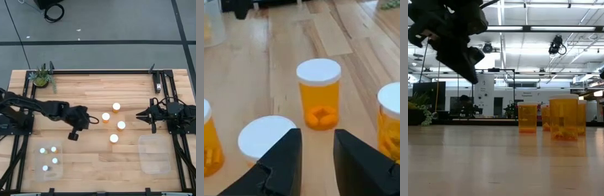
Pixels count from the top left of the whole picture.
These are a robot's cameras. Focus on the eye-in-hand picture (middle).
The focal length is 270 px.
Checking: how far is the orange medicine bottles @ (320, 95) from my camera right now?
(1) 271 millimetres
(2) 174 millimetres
1
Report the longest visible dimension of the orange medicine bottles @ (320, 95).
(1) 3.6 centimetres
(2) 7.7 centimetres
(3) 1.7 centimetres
2
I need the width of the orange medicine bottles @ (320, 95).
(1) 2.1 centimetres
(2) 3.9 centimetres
2
